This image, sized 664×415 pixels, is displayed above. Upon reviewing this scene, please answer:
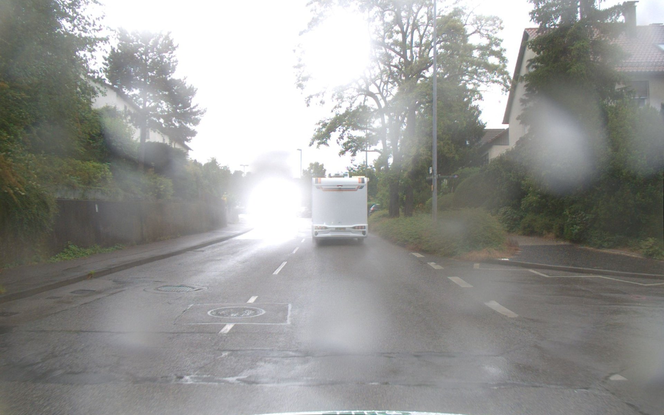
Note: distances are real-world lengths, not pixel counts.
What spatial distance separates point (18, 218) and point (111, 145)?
952 cm

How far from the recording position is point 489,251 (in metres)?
16.4

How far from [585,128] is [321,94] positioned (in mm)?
18082

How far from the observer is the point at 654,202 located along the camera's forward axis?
1766cm

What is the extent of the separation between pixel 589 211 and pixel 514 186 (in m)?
6.74

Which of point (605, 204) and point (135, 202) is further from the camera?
point (135, 202)

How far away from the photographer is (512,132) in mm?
37181

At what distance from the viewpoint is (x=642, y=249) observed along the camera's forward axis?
668 inches

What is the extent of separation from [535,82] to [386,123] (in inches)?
473

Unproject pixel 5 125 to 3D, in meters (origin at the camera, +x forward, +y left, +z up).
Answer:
(11.37, 6.77, 1.53)

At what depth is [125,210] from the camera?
19.7 m

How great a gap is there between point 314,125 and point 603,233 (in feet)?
56.1

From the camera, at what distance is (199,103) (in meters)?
26.7

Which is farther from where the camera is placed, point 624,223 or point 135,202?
point 135,202

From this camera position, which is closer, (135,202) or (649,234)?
(649,234)

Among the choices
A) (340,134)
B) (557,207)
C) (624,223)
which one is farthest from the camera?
(340,134)

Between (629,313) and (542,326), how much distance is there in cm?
205

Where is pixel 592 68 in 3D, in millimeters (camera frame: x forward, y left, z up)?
(19982, -9123, 4609)

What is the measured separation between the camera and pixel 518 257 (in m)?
15.7

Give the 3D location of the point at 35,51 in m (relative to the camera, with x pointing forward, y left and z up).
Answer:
(11.71, 6.33, 3.06)

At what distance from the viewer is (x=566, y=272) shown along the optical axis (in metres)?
13.3

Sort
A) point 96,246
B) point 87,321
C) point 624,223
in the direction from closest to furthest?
point 87,321, point 96,246, point 624,223

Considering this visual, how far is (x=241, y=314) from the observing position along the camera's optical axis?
26.0 ft
